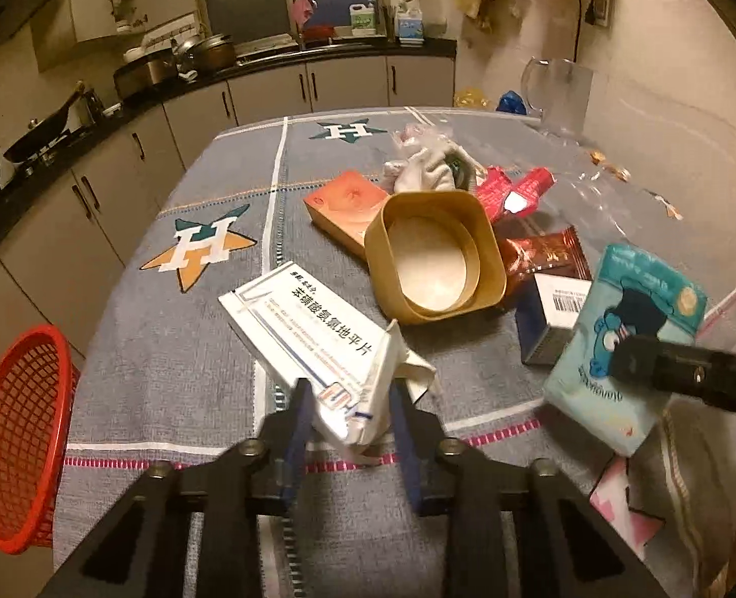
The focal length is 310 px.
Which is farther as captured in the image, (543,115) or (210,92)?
(210,92)

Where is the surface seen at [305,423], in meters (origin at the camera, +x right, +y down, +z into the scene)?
(-0.020, 0.041, 0.096)

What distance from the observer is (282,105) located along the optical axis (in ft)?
4.01

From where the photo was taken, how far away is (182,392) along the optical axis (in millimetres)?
138

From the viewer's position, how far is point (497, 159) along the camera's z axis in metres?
0.32

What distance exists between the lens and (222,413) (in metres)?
0.13

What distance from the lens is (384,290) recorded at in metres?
0.15

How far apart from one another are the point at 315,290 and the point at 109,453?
15.1 cm

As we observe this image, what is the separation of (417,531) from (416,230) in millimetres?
145

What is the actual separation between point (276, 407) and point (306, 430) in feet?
0.15

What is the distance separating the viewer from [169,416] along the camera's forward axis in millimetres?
128

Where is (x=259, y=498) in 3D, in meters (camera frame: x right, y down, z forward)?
(-0.025, 0.046, 0.058)

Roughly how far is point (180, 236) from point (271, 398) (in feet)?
0.59

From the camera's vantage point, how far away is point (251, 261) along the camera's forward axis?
0.674 ft

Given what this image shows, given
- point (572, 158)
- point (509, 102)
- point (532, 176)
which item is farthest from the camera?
point (509, 102)

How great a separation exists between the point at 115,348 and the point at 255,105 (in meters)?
1.45

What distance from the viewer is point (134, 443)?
114mm

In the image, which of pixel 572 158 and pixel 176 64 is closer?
pixel 572 158

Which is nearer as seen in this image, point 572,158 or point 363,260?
point 363,260

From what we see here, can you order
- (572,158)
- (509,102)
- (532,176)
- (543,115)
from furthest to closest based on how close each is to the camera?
(509,102)
(543,115)
(572,158)
(532,176)

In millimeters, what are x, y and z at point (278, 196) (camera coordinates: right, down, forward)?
(-80, -94, 265)

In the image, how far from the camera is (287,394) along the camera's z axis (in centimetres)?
13.7

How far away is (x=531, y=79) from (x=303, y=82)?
1.14 metres
